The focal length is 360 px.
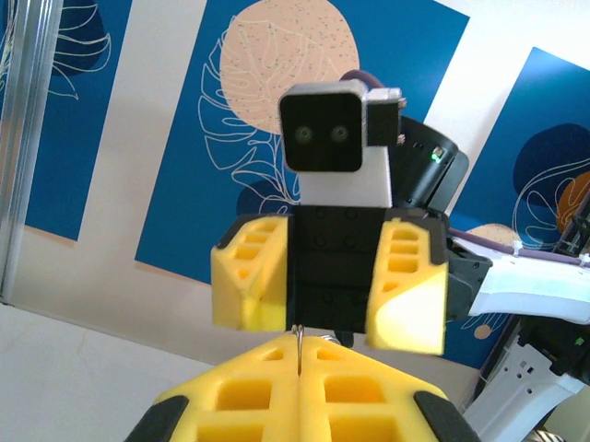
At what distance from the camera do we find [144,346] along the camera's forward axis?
672mm

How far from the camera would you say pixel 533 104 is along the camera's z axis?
64.3 cm

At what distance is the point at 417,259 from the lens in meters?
0.136

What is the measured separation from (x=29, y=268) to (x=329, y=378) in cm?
81.7

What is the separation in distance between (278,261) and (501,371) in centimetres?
43.3

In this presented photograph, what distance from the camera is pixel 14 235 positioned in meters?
0.666

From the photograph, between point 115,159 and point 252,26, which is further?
point 115,159

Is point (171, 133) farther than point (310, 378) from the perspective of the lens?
Yes

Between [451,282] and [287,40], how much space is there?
1.634ft

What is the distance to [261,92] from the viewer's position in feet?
2.043

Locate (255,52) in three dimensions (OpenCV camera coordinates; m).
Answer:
(-0.067, -0.283, 0.605)

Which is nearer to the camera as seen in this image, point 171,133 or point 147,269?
point 171,133

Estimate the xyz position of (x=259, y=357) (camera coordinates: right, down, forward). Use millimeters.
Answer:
(-8, 30, 79)

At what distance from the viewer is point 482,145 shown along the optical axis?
25.96 inches

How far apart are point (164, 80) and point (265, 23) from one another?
19.5 centimetres

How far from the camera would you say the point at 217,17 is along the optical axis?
58.9cm

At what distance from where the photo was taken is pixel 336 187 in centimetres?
19.6
